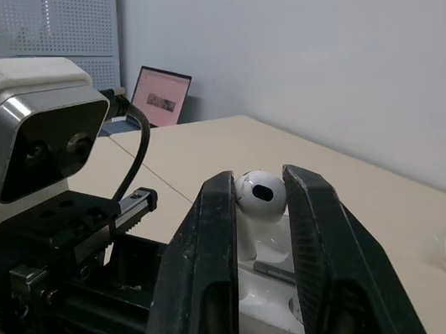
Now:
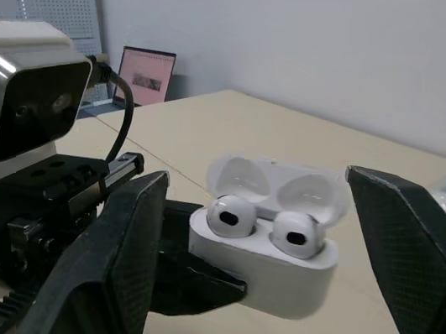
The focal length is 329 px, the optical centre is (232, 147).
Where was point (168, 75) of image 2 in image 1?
[182, 97]
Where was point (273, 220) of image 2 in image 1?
moved
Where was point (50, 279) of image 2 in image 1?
on the gripper
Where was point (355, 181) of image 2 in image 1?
on the gripper
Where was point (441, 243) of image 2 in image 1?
on the gripper
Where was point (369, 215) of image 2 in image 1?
on the gripper
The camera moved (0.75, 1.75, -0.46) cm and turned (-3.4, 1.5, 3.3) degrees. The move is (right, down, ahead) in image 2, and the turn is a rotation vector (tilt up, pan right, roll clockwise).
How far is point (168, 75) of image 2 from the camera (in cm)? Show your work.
Match in image 1: (182, 97)
Lens distortion: small
With the camera's turn undone = (182, 97) rotated by (3.4, -1.5, -3.3) degrees = (169, 80)
Shift in y = 80 - 75 = 5 px, too small to triangulate
Estimated depth ≈ 106.5 cm
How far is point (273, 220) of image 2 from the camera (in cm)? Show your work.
Match in image 1: it moved, so can't triangulate
Estimated depth ≈ 12.2 cm
